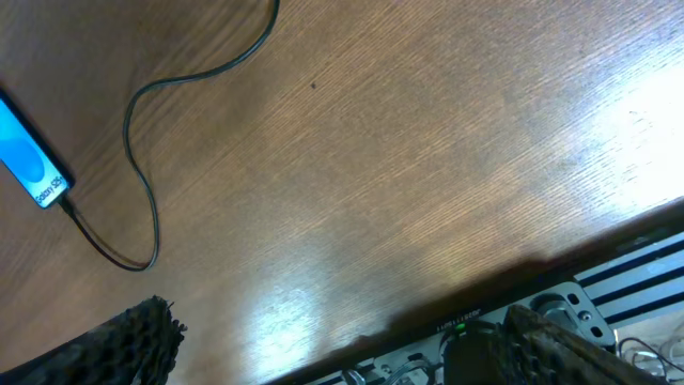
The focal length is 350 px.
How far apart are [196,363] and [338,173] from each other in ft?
1.132

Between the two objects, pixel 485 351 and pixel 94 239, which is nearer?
pixel 485 351

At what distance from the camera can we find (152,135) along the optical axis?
35.4 cm

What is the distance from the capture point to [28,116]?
0.392 metres

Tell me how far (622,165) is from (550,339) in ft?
0.799

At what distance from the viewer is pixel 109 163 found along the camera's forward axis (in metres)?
0.382

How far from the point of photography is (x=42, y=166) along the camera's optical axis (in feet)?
1.320

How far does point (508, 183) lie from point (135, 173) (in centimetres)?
37.3

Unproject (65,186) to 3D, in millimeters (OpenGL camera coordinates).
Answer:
(-321, 6, -403)

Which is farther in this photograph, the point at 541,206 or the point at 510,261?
the point at 510,261

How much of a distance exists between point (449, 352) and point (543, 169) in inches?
6.97

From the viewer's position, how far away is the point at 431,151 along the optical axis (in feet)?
0.927

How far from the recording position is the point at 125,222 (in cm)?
40.8

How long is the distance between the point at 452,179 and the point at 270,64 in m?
0.180

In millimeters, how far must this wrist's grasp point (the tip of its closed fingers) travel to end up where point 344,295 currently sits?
271

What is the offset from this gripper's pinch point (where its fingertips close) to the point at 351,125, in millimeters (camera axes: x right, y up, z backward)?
(10, 91, -199)

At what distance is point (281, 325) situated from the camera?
0.395 meters

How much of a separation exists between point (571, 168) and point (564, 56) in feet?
0.267

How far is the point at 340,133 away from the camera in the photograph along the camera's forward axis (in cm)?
29.8

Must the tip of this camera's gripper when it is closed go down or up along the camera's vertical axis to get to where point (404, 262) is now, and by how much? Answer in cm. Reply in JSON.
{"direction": "down", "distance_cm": 3.1}

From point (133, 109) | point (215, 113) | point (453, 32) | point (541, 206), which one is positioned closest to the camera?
point (453, 32)

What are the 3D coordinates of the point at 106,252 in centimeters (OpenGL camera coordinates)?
(-29.5, -7.8, -43.6)

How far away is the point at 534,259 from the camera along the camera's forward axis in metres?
0.290

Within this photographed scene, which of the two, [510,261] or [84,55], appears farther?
[84,55]

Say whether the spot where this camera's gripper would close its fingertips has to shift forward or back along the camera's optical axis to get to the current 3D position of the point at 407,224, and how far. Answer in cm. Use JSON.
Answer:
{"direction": "forward", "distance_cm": 21.5}

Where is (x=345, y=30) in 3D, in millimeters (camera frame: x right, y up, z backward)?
(5, 125, -269)

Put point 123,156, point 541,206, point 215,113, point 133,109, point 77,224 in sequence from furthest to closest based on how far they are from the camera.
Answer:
point 77,224 > point 123,156 > point 133,109 > point 215,113 > point 541,206
